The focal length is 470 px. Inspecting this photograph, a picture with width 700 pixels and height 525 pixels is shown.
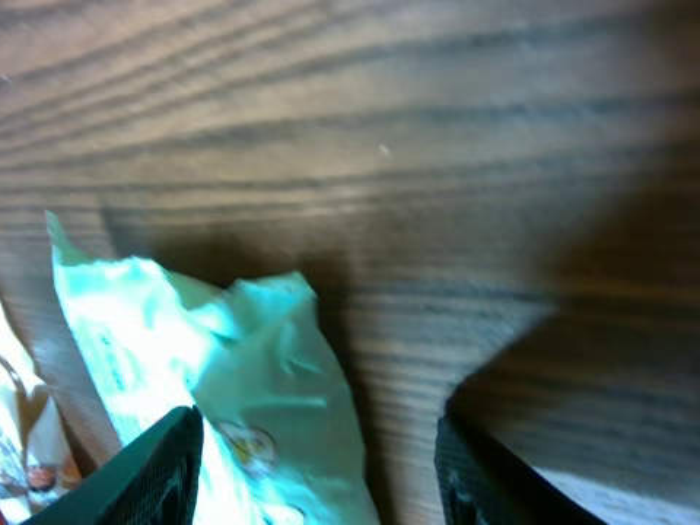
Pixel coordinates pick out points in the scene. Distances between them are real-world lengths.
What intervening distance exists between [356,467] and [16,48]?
129 millimetres

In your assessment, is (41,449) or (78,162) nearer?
(78,162)

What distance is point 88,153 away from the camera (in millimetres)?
115

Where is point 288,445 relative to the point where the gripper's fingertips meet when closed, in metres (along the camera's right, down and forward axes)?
(-0.007, 0.004, 0.003)

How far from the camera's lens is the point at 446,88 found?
7.0 centimetres

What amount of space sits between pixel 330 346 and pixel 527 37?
6.9 cm

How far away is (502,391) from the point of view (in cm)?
8.8

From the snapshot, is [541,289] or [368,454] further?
[368,454]

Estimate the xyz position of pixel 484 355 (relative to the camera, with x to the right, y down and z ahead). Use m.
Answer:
(0.024, 0.017, 0.087)

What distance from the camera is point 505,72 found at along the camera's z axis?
0.066m

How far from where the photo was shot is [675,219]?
0.210 ft

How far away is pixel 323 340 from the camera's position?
0.319 feet

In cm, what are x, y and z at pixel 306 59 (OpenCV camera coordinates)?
(-0.7, -3.4, 7.8)

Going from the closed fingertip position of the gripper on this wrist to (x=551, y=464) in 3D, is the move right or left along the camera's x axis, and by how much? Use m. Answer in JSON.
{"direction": "right", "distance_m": 0.043}

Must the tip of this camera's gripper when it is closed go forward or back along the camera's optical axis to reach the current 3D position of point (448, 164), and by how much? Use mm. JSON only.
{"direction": "back", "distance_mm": 20}

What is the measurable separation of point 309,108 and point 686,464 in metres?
0.084

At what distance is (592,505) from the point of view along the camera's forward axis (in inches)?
3.52

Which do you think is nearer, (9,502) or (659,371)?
(659,371)

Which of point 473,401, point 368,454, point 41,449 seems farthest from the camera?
point 41,449

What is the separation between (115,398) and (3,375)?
0.120m

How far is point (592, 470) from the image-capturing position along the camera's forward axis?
86 millimetres

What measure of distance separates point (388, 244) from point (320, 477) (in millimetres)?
54

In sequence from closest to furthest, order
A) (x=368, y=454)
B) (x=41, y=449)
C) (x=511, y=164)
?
(x=511, y=164)
(x=368, y=454)
(x=41, y=449)

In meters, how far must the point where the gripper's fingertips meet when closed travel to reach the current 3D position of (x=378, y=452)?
0.023

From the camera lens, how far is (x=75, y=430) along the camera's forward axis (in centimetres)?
20.1

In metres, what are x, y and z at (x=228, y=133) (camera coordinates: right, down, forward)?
(-0.024, -0.025, 0.092)

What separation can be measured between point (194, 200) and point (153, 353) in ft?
0.113
